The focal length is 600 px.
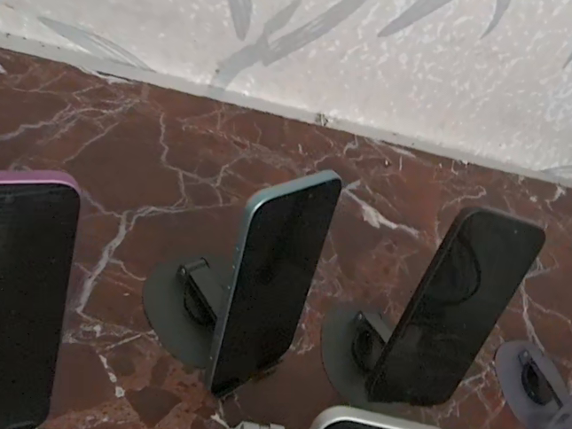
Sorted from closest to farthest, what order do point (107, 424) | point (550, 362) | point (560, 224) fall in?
1. point (107, 424)
2. point (550, 362)
3. point (560, 224)

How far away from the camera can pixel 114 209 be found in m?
0.445

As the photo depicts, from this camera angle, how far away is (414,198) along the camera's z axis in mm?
605

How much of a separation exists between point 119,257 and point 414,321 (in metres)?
0.204

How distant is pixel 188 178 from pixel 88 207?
85 millimetres

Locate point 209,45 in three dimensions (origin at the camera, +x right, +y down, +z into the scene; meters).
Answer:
(-0.068, -0.147, 0.560)

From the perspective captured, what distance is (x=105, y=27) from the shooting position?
52.9 centimetres

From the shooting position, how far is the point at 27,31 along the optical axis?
1.711 feet

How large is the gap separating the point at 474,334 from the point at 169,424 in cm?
20.4

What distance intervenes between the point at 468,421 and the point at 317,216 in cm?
23.3

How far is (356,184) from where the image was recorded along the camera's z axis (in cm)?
57.7

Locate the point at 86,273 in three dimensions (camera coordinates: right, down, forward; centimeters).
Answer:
(-12.8, 3.5, 40.8)

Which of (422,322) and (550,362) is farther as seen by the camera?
(550,362)

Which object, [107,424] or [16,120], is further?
[16,120]

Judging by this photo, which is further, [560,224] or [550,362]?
[560,224]

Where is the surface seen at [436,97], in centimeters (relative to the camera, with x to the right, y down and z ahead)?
(17.3, -12.4, 65.6)

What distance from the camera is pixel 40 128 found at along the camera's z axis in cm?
45.7

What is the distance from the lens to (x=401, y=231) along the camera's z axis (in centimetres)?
56.6

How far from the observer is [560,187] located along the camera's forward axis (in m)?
0.750

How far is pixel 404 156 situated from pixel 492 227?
0.289 m

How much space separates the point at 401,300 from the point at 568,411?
6.19 inches

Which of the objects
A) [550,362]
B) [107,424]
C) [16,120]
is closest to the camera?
[107,424]

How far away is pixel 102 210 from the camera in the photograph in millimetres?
439
